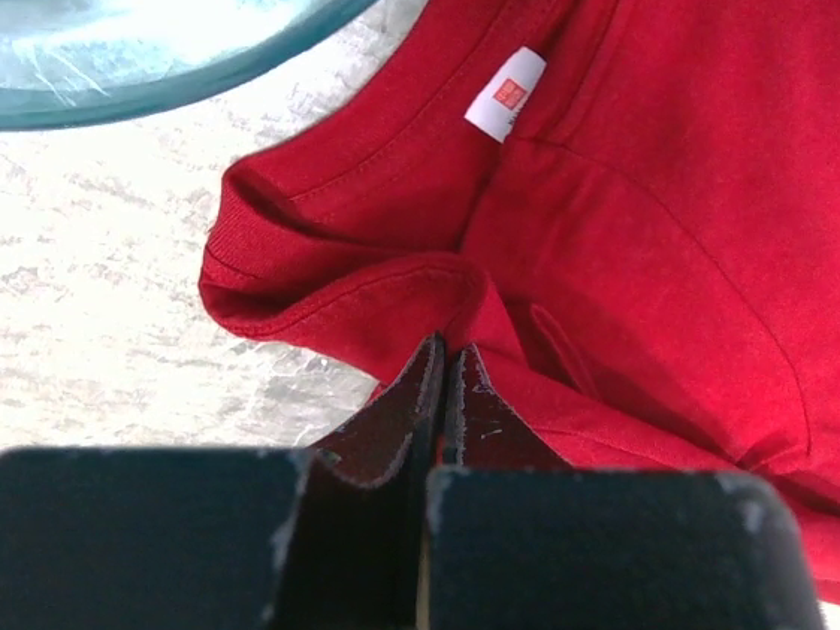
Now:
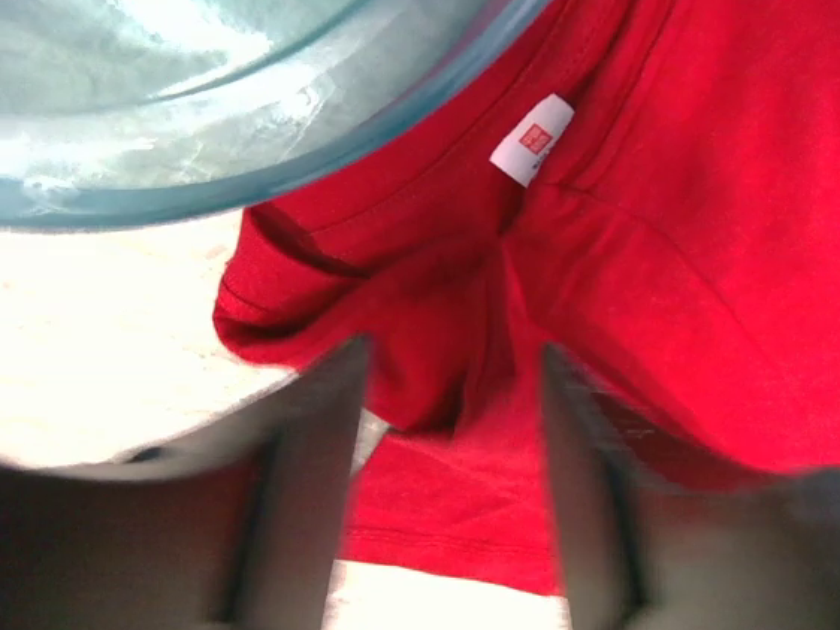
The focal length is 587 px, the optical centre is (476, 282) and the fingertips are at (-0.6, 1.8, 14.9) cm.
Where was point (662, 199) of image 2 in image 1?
[641, 150]
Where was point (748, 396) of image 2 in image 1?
[734, 348]
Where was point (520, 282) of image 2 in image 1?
[501, 242]
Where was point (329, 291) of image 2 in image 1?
[312, 256]
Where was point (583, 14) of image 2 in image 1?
out of view
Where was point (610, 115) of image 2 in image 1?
[583, 65]
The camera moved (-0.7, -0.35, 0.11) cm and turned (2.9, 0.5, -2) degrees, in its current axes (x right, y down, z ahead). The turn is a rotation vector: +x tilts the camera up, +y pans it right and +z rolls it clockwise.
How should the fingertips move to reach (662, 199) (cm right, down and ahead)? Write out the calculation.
Match in image 1: (641, 150)
Lens distortion: small
Corrected for the turn = (641, 150) rotated by (-2.9, -0.5, 2) degrees = (638, 187)
Shift in x = 638 - 662 = -24 px
Pixels from centre = 638 - 476 = 162 px
Depth = (focal length · move right - pixels from centre · move ahead) / shift = (587 · (-0.7) - 162 · 0.11) / (-24) = (-410.9 - 17.82) / (-24) = -428.72 / (-24) = 17.9 cm
Right of the camera = (x - centre x) · depth / focal length = (662 - 476) · 17.9 / 587 = 5.7 cm
Down from the camera = (y - centre y) · depth / focal length = (199 - 282) · 17.9 / 587 = -2.5 cm
From the fingertips = (right, down, depth) - fingertips = (5.7, -2.5, 17.9) - (-0.6, 1.8, 14.9) = (6.3, -4.3, 3.0) cm
Is that point where the fingertips would close? no
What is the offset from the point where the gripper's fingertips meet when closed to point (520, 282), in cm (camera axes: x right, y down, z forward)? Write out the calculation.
Match in image 1: (501, 242)
Lens distortion: small
Corrected for the turn = (501, 242) rotated by (-2.9, -0.5, 2) degrees = (497, 273)
Shift in x = 497 - 520 = -23 px
Pixels from centre = 497 - 476 = 21 px
Depth = (focal length · move right - pixels from centre · move ahead) / shift = (587 · (-0.7) - 21 · 0.11) / (-23) = (-410.9 - 2.31) / (-23) = -413.21 / (-23) = 18.0 cm
Right of the camera = (x - centre x) · depth / focal length = (520 - 476) · 18.0 / 587 = 1.3 cm
Down from the camera = (y - centre y) · depth / focal length = (282 - 282) · 18.0 / 587 = 0.0 cm
From the fingertips = (right, down, depth) - fingertips = (1.3, 0.0, 18.0) - (-0.6, 1.8, 14.9) = (1.9, -1.8, 3.1) cm
Is that point where the fingertips would close? no
